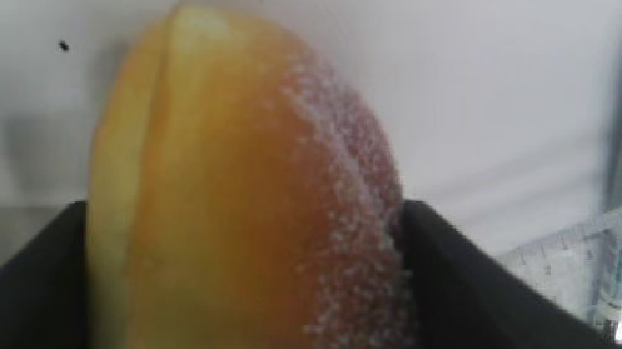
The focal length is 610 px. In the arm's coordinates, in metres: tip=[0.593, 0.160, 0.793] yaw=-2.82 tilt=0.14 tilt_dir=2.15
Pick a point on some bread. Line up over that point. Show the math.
Bread: pixel (247, 230)
Where the gripper would land: (243, 164)
Gap right in the picture ~ -0.002 m
Gap up in the picture ~ 0.029 m, ignoring height (the point only appears below the landing spot because of the viewpoint)
Picture right, in the arm's axes = (cos(yaw), sin(yaw)) = (cos(-2.82), sin(-2.82)) = (-0.949, -0.316)
Picture up, in the arm's axes = (-sin(yaw), cos(yaw)) = (0.316, -0.949)
Move = gap right * picture right + gap up * picture up = -0.002 * (-0.949, -0.316) + 0.029 * (0.316, -0.949) = (0.011, -0.027) m
Goal = tip + move = (0.593, 0.160) + (0.011, -0.027) = (0.604, 0.133) m
Length of the move = sqrt(0.011**2 + (-0.027)**2) = 0.029 m
Lined up before the move (within 0.02 m)? 0.029 >= 0.02, so no
